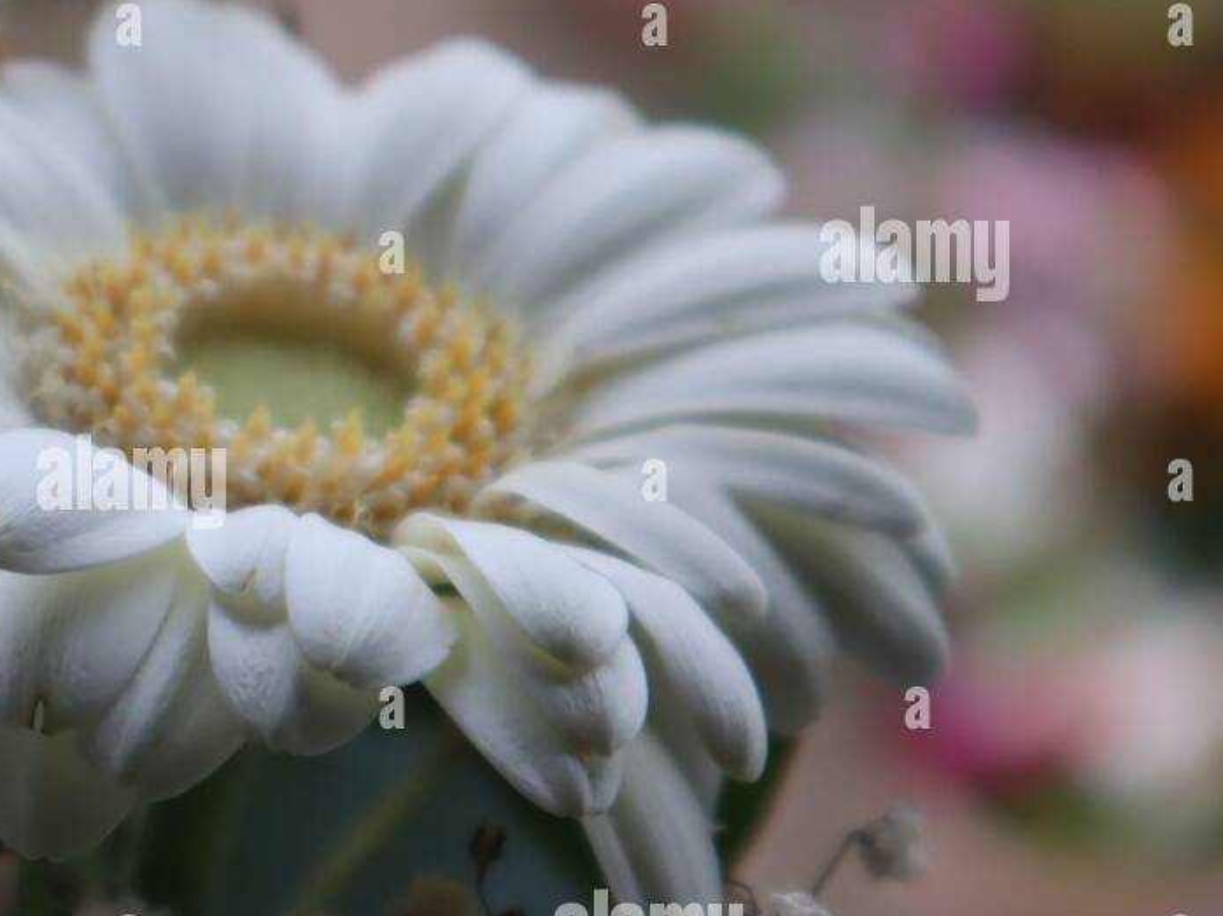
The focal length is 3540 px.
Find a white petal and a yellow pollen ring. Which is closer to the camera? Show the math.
White petal: at (792, 380), depth ≈ 22.4 cm
Yellow pollen ring: at (289, 323), depth ≈ 25.5 cm
Comparison: 22.4 < 25.5
Closer to the camera: white petal
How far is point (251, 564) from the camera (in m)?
0.197
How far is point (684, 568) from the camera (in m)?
0.207
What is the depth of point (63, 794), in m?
0.200
